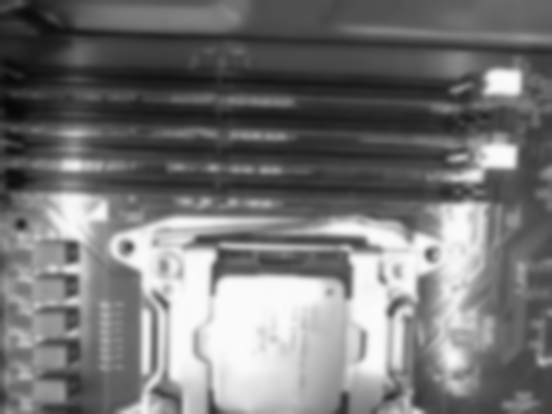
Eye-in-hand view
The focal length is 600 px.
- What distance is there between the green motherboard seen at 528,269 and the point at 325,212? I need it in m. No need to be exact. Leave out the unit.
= 0.07
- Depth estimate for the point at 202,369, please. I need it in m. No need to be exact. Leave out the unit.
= 0.18
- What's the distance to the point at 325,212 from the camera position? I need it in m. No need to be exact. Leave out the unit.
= 0.18
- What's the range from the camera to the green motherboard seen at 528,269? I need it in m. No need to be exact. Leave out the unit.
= 0.19
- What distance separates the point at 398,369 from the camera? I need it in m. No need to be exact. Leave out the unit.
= 0.18
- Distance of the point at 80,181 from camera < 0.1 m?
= no
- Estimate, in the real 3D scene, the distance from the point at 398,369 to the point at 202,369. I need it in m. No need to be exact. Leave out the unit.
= 0.06
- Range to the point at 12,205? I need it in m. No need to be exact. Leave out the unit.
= 0.18
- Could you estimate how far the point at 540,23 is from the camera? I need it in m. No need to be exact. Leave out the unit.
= 0.17
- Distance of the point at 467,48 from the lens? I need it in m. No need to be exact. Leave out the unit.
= 0.19
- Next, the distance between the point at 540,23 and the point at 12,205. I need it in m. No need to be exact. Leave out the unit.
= 0.16
